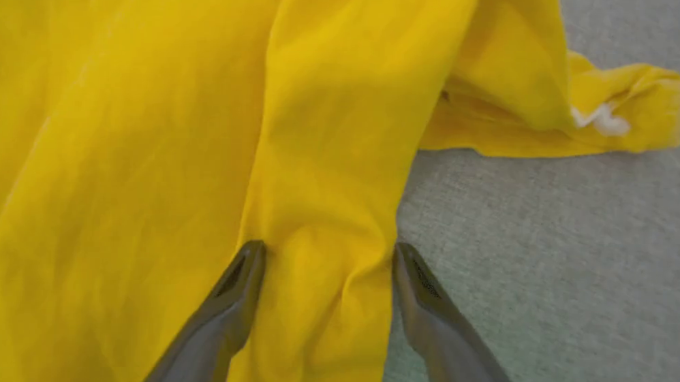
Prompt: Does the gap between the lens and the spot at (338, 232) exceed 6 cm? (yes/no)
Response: Yes

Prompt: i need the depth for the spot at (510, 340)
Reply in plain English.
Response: Looking through the camera, the spot at (510, 340) is about 10.3 cm away.

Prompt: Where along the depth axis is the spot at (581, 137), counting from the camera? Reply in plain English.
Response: The distance from the camera to the spot at (581, 137) comes out to 11.4 cm.

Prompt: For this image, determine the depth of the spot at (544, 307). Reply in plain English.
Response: The camera sees the spot at (544, 307) at a depth of 10.6 cm.

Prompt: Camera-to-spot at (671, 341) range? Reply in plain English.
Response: The spot at (671, 341) appears at a camera distance of 10.9 cm.

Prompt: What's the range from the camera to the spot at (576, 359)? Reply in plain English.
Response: The z-distance from the camera to the spot at (576, 359) is 10.4 cm.

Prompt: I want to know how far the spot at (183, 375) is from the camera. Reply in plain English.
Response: The z-distance from the camera to the spot at (183, 375) is 6.1 cm.

